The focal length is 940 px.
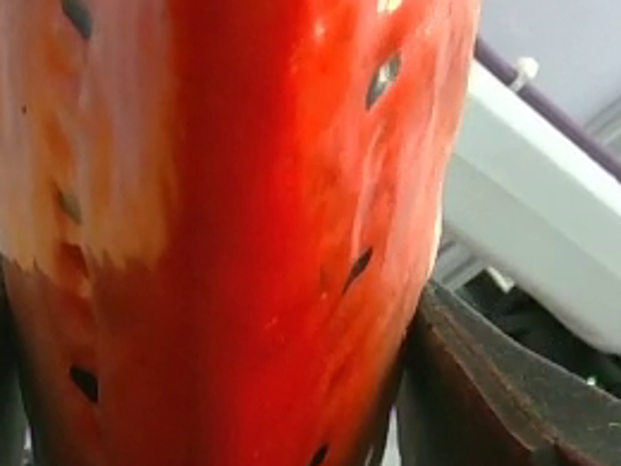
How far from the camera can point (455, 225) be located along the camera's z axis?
1.140ft

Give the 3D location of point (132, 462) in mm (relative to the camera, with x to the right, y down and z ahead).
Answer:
(-18, 23, 94)

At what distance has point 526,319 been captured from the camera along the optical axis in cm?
42.9

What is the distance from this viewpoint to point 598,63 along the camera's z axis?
0.72 metres

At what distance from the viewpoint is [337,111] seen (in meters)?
0.08

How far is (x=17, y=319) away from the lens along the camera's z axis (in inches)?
4.19

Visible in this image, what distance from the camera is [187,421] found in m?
0.09

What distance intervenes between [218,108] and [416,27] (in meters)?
0.02

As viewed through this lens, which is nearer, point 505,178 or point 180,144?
point 180,144

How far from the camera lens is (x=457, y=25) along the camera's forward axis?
92mm

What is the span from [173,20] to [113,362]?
0.04 metres

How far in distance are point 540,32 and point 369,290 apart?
63.7cm

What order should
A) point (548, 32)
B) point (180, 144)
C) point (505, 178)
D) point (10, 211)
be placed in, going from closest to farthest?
point (180, 144), point (10, 211), point (505, 178), point (548, 32)

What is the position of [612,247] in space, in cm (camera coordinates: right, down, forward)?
(11.4, 0.5, 36.9)

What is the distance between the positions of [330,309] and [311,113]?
0.073 feet

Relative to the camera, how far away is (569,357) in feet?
1.36

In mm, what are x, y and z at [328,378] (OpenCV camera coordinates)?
(2, 14, 96)

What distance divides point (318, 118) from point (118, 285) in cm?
2.4

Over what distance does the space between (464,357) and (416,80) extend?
34 mm

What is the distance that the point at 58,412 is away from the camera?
0.335ft

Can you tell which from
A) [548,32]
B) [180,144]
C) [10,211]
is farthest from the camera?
[548,32]

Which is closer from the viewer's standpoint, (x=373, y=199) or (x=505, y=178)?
(x=373, y=199)

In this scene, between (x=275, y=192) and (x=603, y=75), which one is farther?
(x=603, y=75)
